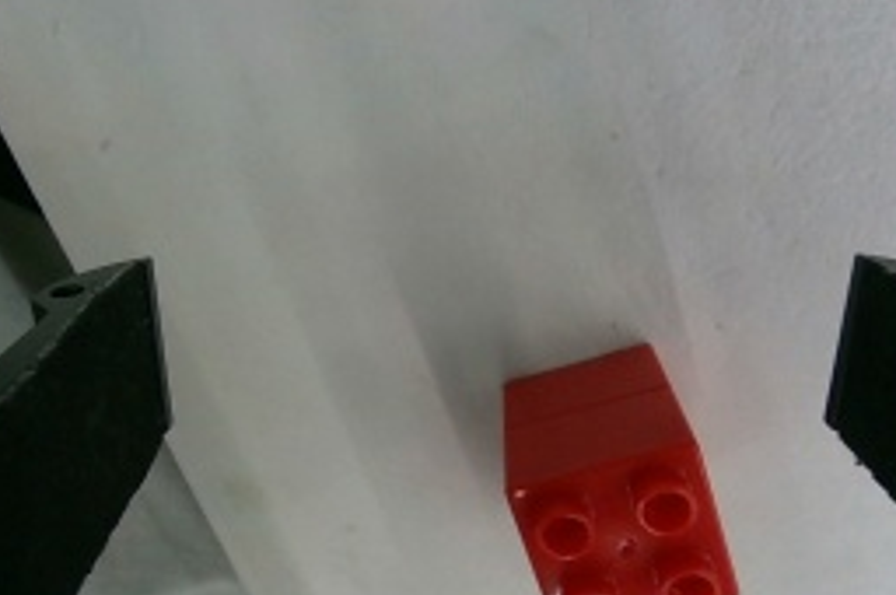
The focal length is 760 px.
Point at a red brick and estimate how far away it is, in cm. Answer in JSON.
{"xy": [621, 491], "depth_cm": 12.1}
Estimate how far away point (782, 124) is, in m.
0.14
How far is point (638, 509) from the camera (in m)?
0.12
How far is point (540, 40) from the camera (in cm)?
13.9
